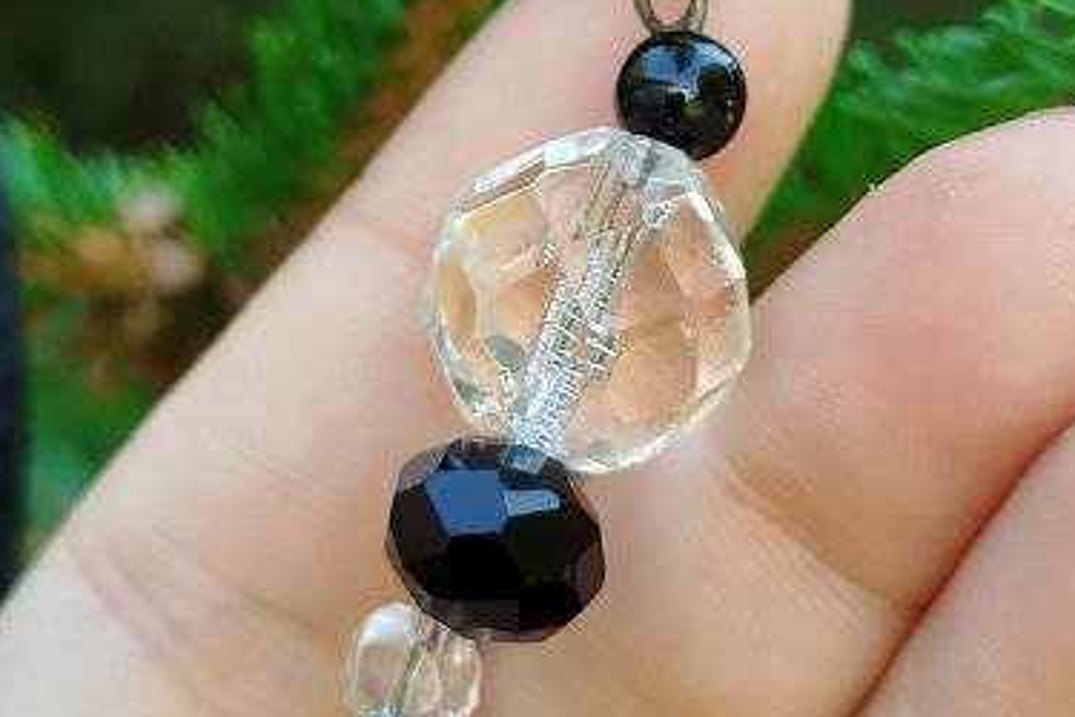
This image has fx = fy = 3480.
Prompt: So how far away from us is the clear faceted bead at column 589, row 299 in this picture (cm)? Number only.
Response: 15.4

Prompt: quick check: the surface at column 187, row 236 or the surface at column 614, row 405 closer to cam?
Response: surface at column 614, row 405

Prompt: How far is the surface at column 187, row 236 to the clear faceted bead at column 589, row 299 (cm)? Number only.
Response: 3.4

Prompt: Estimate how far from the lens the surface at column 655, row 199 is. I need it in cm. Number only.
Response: 15.0

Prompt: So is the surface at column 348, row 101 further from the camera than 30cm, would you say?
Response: No.

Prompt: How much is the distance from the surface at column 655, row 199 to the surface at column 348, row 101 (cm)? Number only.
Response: 2.6

